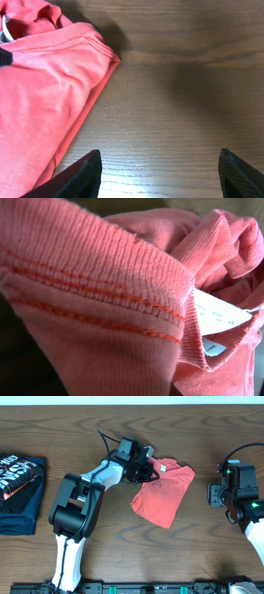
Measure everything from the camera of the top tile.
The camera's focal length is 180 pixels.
Work out how far left or right the T-shirt near (34, 82) is from the claw.
Answer:
6.1 in left
How much farther forward along the approach axis is the T-shirt near (34, 82) than the fingertips?
Answer:
5.3 in
